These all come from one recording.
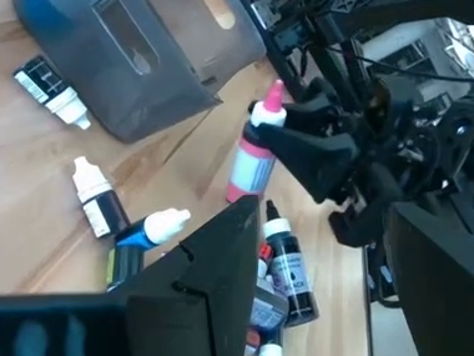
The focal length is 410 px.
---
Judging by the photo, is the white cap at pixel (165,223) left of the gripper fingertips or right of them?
Left
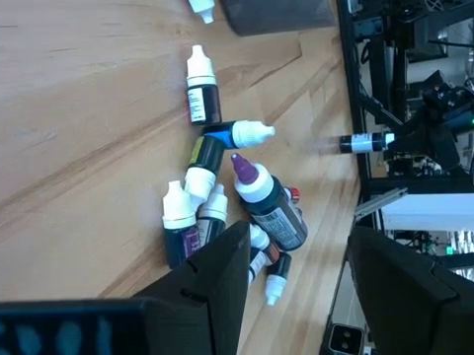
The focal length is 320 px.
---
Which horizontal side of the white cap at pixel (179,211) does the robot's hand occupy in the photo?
Right
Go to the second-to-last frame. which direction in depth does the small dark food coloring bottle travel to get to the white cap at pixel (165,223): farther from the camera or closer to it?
Closer
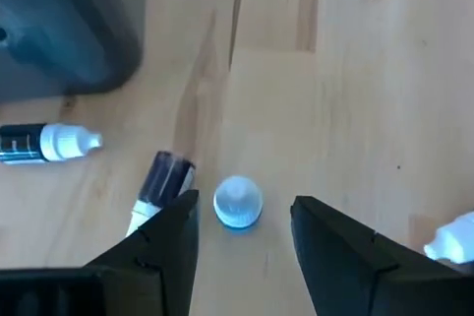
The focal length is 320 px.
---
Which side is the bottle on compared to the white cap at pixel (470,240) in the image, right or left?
Left
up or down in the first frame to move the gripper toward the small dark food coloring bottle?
Down
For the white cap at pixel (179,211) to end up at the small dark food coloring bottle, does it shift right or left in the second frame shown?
Right
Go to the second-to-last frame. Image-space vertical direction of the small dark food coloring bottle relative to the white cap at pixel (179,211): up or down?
Down
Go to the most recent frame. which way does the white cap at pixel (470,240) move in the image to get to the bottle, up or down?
Up
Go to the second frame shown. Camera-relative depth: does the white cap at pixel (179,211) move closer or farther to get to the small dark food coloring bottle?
Farther
